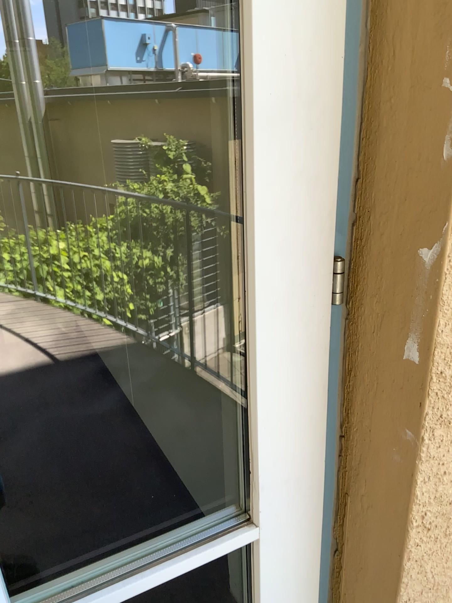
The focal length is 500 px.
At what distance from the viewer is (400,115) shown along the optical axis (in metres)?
0.59

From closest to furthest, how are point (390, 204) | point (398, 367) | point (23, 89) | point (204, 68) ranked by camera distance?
point (390, 204) < point (398, 367) < point (204, 68) < point (23, 89)

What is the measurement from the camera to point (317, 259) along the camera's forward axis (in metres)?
0.68

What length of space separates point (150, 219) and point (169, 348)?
52cm

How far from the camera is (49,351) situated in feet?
11.8

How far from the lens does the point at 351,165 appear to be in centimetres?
67

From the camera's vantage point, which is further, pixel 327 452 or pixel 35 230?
pixel 35 230

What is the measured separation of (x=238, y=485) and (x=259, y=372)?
0.71 meters

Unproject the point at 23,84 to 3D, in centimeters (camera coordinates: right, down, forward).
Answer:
(-127, -133, 318)

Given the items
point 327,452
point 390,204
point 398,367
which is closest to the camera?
point 390,204

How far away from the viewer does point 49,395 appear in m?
2.88

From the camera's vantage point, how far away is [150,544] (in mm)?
774

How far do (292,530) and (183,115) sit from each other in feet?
3.70

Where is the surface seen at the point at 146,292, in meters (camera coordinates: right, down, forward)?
(-0.31, -0.01, 1.99)

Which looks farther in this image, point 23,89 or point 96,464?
point 23,89

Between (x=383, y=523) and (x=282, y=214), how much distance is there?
0.50 m

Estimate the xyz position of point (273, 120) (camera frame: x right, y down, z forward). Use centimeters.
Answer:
(6, -20, 59)

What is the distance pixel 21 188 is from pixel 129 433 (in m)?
1.85

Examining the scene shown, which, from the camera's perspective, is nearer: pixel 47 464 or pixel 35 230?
pixel 47 464

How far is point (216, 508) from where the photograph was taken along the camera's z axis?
182 cm

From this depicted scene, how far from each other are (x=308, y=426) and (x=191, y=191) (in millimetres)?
914

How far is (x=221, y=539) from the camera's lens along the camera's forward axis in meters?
0.79

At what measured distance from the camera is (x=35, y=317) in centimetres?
365
